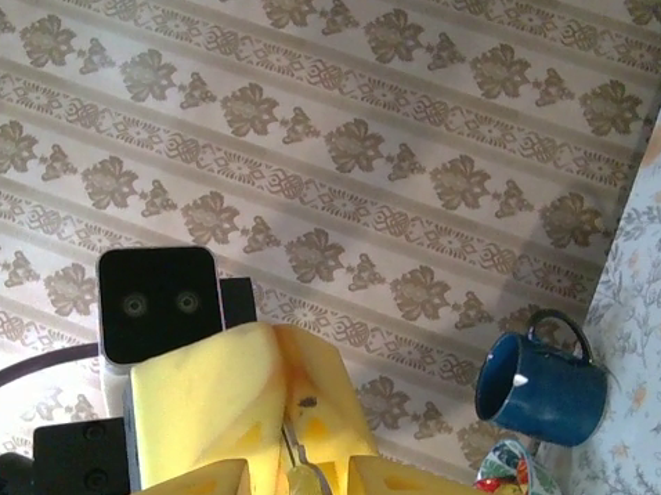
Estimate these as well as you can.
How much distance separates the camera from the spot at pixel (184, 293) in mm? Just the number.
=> 188
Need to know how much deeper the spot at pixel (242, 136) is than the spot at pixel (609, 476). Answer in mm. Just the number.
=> 231
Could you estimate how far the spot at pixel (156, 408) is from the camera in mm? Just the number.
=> 104
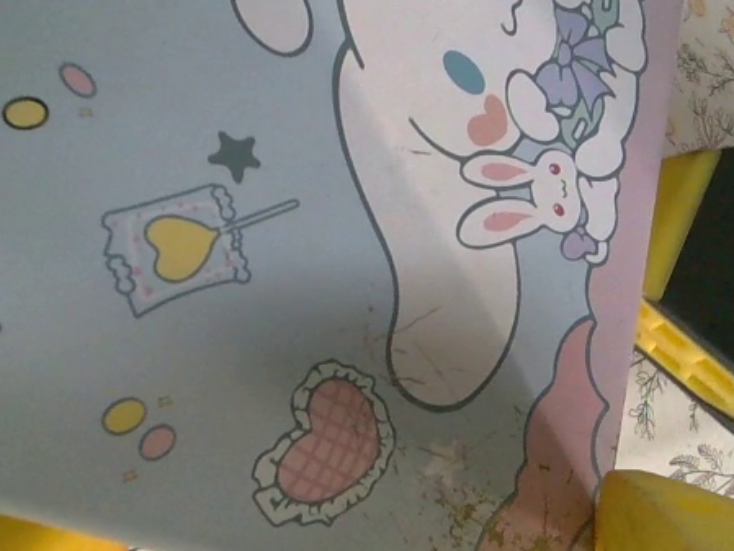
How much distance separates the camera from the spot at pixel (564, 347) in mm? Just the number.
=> 98
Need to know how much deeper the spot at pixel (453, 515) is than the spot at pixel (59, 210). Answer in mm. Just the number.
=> 22
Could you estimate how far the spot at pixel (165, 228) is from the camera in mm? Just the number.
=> 68
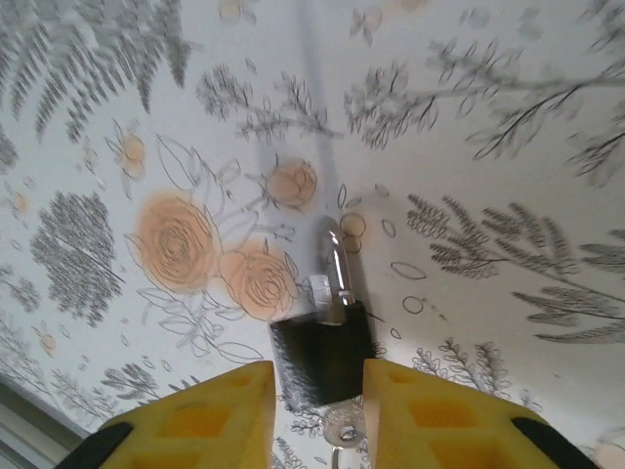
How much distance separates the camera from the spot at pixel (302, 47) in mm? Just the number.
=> 125
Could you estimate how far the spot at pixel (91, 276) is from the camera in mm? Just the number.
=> 175
